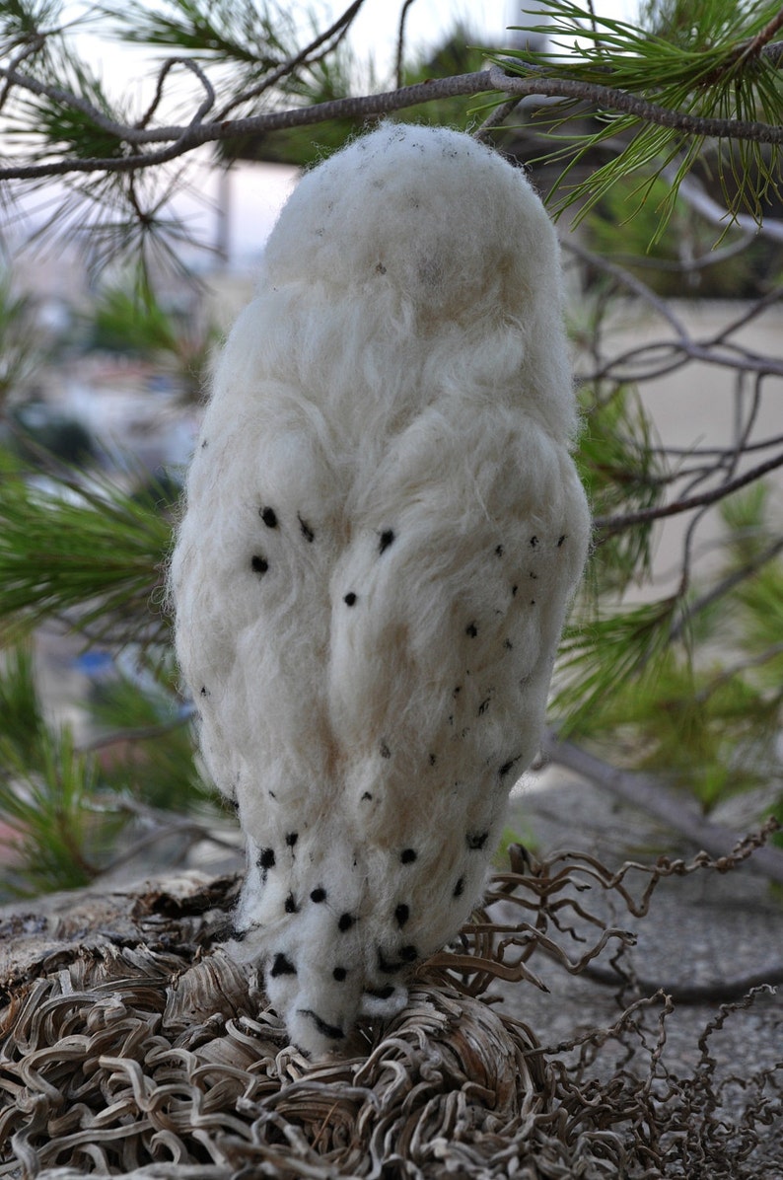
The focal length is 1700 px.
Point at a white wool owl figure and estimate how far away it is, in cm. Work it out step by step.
Location: (384, 563)
Edges: (326, 1052), (426, 131)
Size in the image = sqrt((426 - 326)^2 + (1052 - 131)^2) = 926 px
Real size: about 26.5 cm
Depth = focal length * real size / size in the image = 1700 * 26.5 / 926 = 48.7 cm
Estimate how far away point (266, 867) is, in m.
0.511
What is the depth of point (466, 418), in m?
0.477
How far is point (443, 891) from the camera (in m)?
0.500
